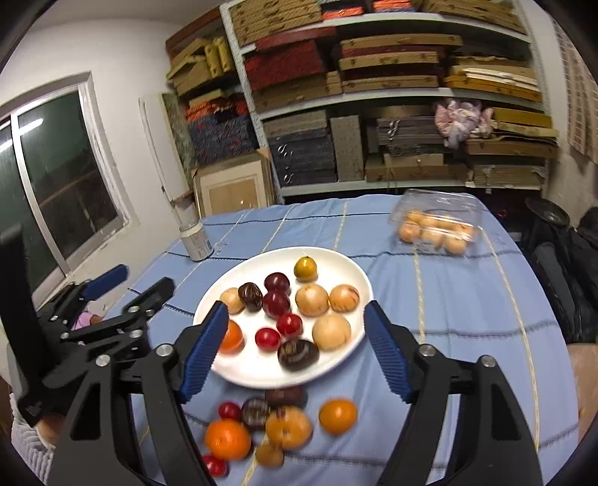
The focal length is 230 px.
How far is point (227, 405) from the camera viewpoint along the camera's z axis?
0.198m

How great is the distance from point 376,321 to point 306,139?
1329 mm

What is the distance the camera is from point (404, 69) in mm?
838

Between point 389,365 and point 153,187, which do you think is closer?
point 389,365

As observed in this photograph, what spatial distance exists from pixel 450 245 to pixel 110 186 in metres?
1.666

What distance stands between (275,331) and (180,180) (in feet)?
5.204

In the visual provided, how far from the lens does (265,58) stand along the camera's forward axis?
2.999ft

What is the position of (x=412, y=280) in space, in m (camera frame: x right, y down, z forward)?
(0.180, 0.053, 0.319)

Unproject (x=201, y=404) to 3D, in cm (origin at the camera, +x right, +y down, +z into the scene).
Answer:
(-12.0, 20.1, 22.3)

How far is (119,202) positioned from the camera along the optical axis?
3.746ft

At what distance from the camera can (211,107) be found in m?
1.378

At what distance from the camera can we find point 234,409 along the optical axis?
0.196 metres

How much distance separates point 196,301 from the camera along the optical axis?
40.3 centimetres

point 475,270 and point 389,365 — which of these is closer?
point 389,365

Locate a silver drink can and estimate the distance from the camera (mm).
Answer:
[195,239], 500 mm

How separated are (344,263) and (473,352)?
234 millimetres

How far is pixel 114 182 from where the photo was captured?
42.43 inches

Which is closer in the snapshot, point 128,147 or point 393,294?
point 393,294

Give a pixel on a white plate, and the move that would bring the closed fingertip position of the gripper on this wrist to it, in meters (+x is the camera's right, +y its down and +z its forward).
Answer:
(254, 368), offset (-0.051, 0.114, 0.121)
